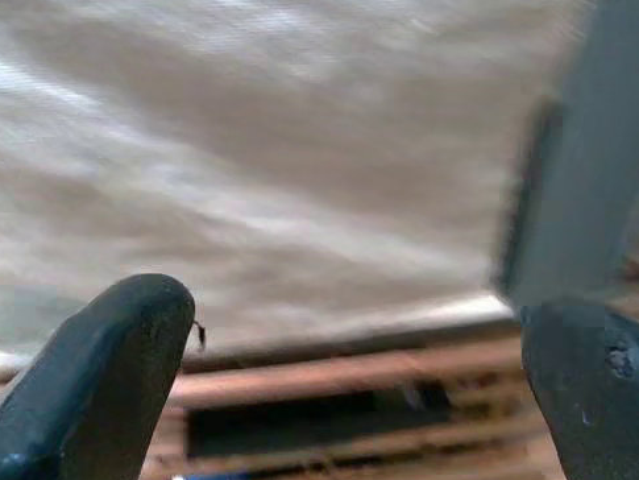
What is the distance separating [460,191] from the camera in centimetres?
30.9

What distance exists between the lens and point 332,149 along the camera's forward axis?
0.915ft

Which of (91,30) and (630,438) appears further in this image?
(91,30)

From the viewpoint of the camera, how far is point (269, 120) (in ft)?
0.872

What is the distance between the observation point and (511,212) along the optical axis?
32.5 centimetres

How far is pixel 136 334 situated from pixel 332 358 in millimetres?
295

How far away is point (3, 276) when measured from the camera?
29.6 centimetres

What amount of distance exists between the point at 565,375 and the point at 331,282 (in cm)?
24.1

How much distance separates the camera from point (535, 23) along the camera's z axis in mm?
259

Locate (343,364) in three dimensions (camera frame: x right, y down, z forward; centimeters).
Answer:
(1.6, 8.4, 35.7)

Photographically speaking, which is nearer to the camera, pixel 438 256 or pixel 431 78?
pixel 431 78

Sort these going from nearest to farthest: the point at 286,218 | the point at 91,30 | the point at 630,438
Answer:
1. the point at 630,438
2. the point at 91,30
3. the point at 286,218

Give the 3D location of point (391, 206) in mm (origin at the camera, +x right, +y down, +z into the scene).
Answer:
(41, -19, 306)

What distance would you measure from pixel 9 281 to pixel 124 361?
0.273 meters

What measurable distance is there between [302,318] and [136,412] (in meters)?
0.259

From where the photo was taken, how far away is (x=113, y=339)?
6.9cm

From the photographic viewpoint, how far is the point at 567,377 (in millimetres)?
85

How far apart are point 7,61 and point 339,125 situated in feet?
0.514

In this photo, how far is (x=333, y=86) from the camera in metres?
0.260

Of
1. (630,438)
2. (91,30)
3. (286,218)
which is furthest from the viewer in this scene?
(286,218)

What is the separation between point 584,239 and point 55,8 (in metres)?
0.330

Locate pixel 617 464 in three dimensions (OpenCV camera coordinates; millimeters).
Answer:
(41, 31, 72)
